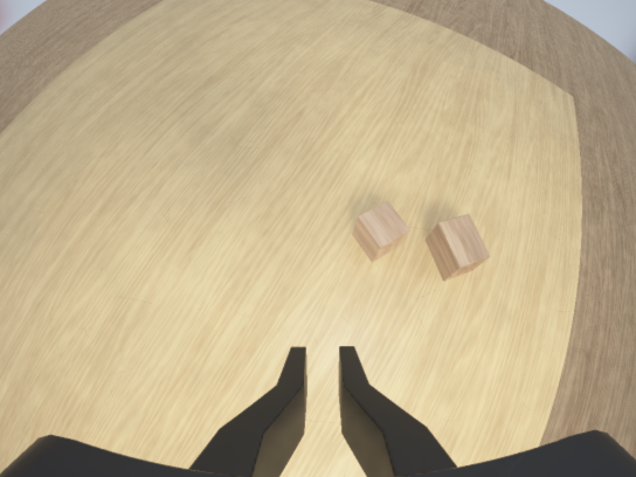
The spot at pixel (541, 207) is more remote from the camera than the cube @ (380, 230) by 7.6 cm.
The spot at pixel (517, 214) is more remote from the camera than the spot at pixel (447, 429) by 11.2 cm.
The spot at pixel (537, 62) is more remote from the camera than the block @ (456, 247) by 143.6 cm.
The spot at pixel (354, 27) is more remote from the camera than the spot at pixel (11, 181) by 18.9 cm.
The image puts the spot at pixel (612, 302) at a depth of 99.5 cm.
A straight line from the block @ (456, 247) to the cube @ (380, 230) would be 7.8 cm long.
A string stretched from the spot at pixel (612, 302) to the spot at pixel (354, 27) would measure 143.7 cm.
